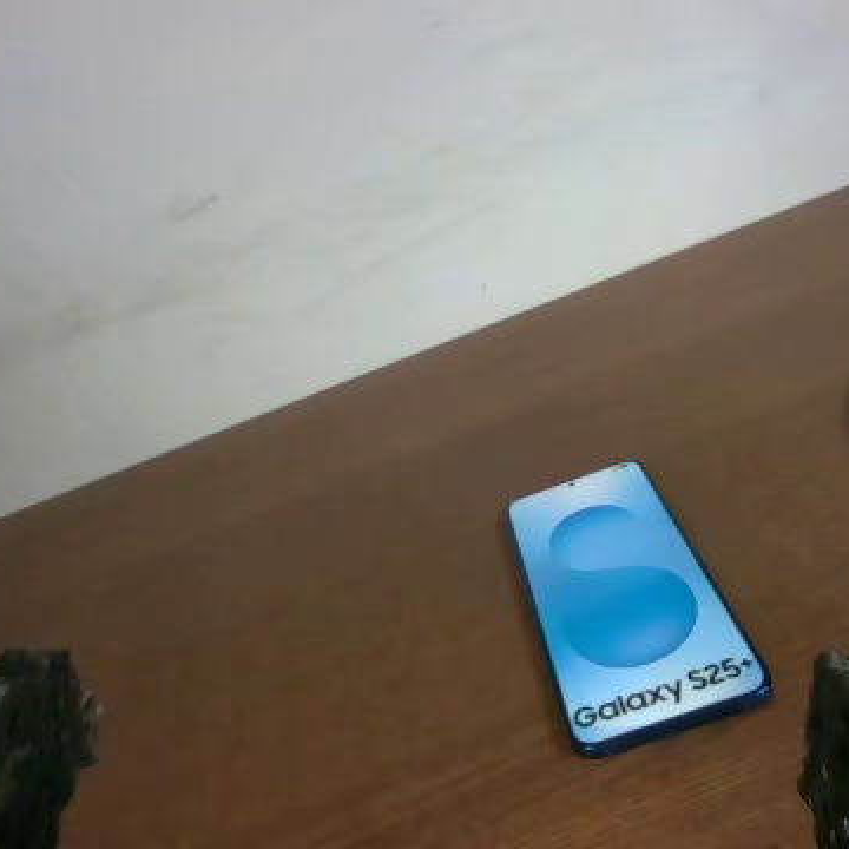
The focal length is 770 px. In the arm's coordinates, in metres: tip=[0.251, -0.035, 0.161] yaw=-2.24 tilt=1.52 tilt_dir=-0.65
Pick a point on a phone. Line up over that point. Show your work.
Phone: at (659, 670)
Spot straight below the gripper: below the picture
Error right in the picture ≈ 0.025 m
Error up in the picture ≈ 0.141 m
Picture right, in the arm's axes = (cos(yaw), sin(yaw)) = (cos(-2.24), sin(-2.24)) = (-0.620, -0.784)
Picture up, in the arm's axes = (-sin(yaw), cos(yaw)) = (0.784, -0.620)
Move = error right × picture right + error up × picture up = 0.025 × (-0.620, -0.784) + 0.141 × (0.784, -0.620) = (0.095, -0.107) m
Goal = tip + move = (0.251, -0.035) + (0.095, -0.107) = (0.346, -0.142) m
Distance to move = √(0.095² + (-0.107)²) = 0.143 m
Lined up before the move (within 0.02 m)? 0.143 ≥ 0.02, so no
